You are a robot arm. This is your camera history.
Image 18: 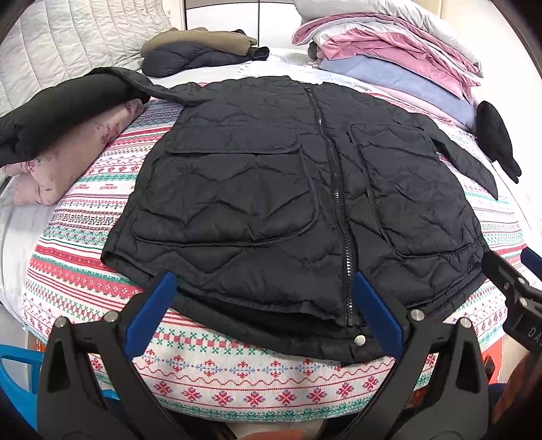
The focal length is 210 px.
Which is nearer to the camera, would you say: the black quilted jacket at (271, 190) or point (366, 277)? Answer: point (366, 277)
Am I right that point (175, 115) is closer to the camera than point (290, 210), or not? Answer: no
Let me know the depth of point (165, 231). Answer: about 209 mm
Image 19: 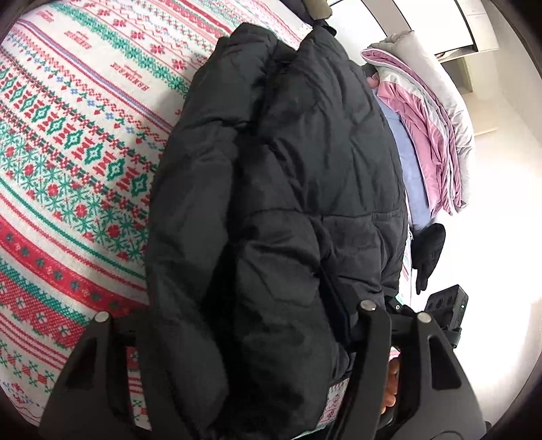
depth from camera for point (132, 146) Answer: about 98 mm
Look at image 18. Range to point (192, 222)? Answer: about 213 mm
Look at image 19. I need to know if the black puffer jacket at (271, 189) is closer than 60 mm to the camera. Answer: no
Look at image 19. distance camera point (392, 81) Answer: about 509 mm
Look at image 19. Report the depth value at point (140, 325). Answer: about 60 mm
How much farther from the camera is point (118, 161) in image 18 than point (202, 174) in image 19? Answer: 235 mm
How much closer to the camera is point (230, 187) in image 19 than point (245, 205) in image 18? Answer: 139 mm
